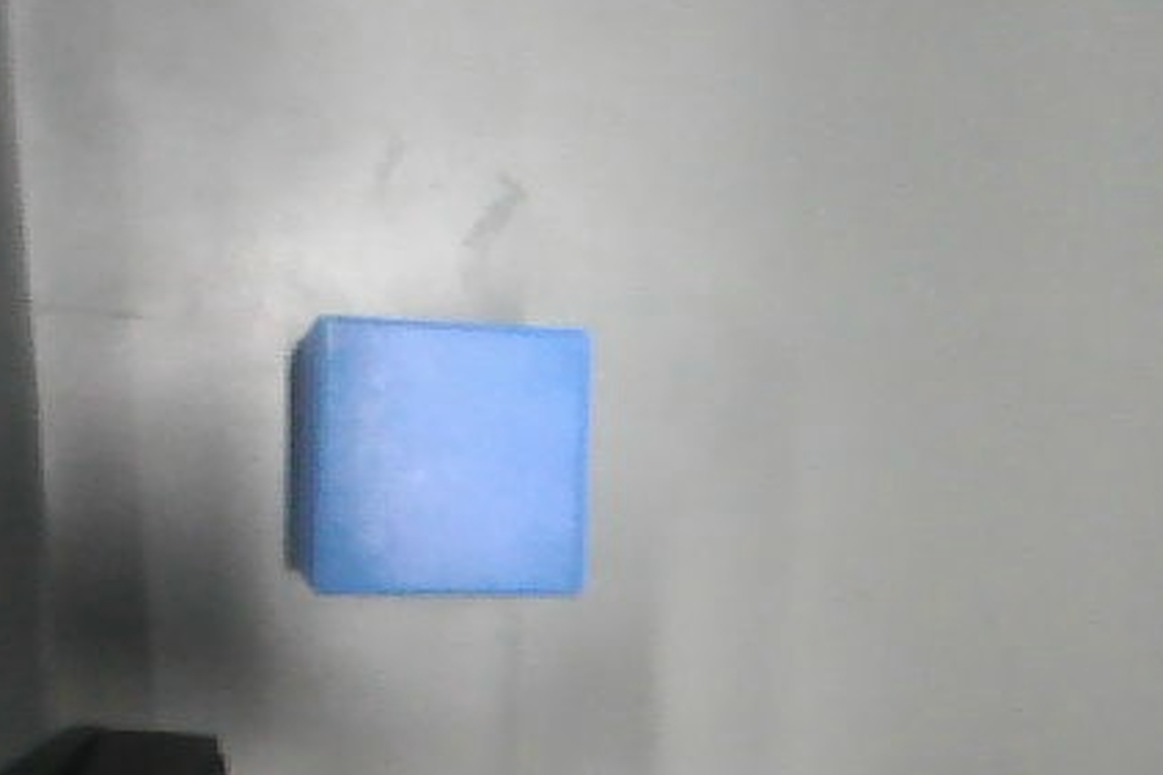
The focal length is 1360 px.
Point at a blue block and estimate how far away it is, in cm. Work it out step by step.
Pixel: (441, 454)
Endpoints: (434, 595), (443, 323)
Span in pixels = sqrt((443 - 434)^2 + (595 - 323)^2) = 272 px
Physical span ≈ 3.3 cm
Distance = focal length * physical span / span in pixels = 1360 * 3.3 / 272 = 16.5 cm
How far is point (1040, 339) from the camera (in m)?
0.24
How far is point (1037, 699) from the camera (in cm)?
24.7
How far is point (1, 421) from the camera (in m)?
0.19
